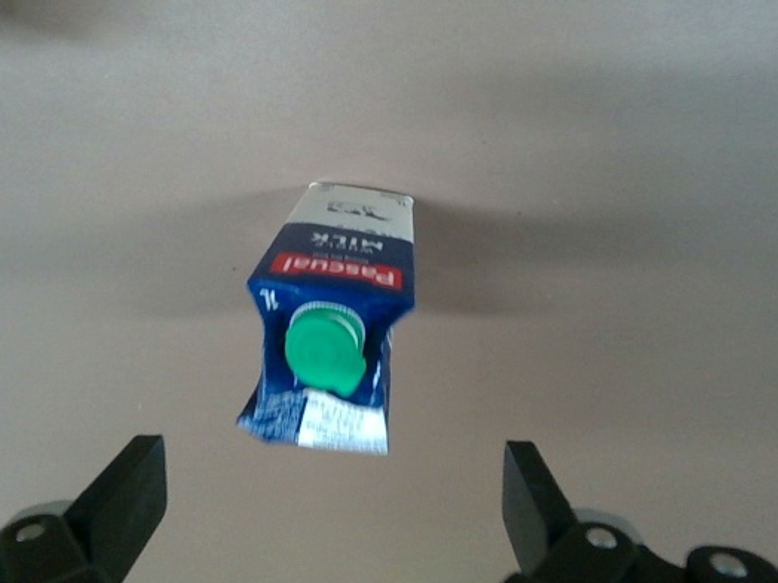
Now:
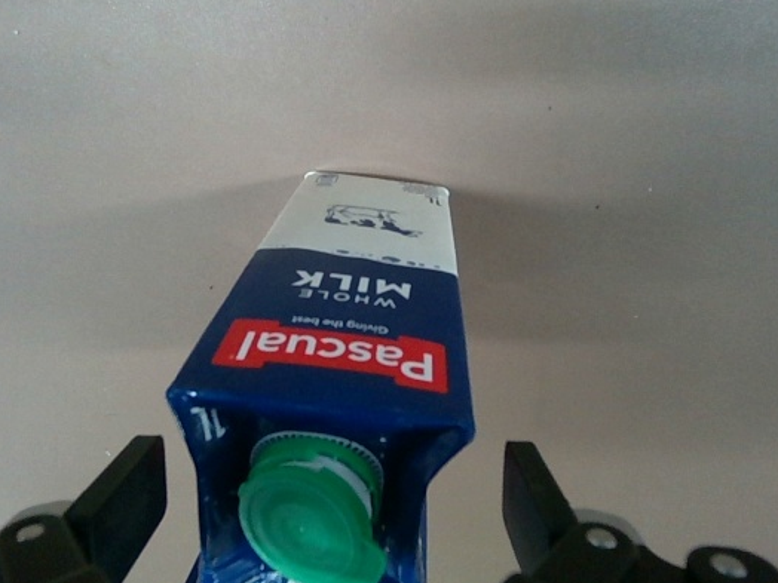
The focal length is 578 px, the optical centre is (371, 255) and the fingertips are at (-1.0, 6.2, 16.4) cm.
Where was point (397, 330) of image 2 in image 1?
[374, 262]
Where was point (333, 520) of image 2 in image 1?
[338, 345]
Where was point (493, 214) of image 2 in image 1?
[444, 217]
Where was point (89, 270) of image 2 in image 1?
[139, 254]
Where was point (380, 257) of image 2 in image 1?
[364, 230]
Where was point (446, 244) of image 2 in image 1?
[407, 226]
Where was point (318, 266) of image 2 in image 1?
[325, 231]
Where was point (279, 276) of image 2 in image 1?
[302, 235]
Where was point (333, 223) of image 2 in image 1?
[332, 211]
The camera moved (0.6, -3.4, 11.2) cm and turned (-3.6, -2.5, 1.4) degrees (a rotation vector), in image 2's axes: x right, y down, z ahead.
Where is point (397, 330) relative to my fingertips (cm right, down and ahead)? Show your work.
Same point in image 1: (374, 262)
Lens distortion: small
Corrected for the turn = (374, 262) rotated by (3.6, 2.5, -1.4) degrees = (399, 225)
Shift in y = 225 - 330 = -105 px
Pixels from centre = 225 - 255 = -30 px
Depth = (focal length * move down - pixels from centre * move ahead) / shift = (578 * (-3.4) - (-30) * 11.2) / (-105) = (-1965.2 - (-336)) / (-105) = -1629.2 / (-105) = 15.5 cm
Right of the camera = (x - centre x) * depth / focal length = (397 - 371) * 15.5 / 578 = 0.7 cm
Down from the camera = (y - centre y) * depth / focal length = (330 - 255) * 15.5 / 578 = 2.0 cm
From the fingertips = (right, down, depth) - fingertips = (0.7, 2.0, 15.5) - (-1.0, 6.2, 16.4) = (1.7, -4.2, -0.9) cm
Between the fingers? no
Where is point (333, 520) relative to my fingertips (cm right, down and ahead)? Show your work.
Same point in image 1: (338, 345)
Lens distortion: small
Corrected for the turn = (338, 345) rotated by (3.6, 2.5, -1.4) degrees = (365, 308)
Shift in y = 308 - 520 = -212 px
Pixels from centre = 308 - 255 = 53 px
Depth = (focal length * move down - pixels from centre * move ahead) / shift = (578 * (-3.4) - 53 * 11.2) / (-212) = (-1965.2 - 593.6) / (-212) = -2558.8 / (-212) = 12.1 cm
Right of the camera = (x - centre x) * depth / focal length = (333 - 371) * 12.1 / 578 = -0.8 cm
Down from the camera = (y - centre y) * depth / focal length = (520 - 255) * 12.1 / 578 = 5.5 cm
From the fingertips = (right, down, depth) - fingertips = (-0.8, 5.5, 12.1) - (-1.0, 6.2, 16.4) = (0.2, -0.7, -4.3) cm
Between the fingers? maybe
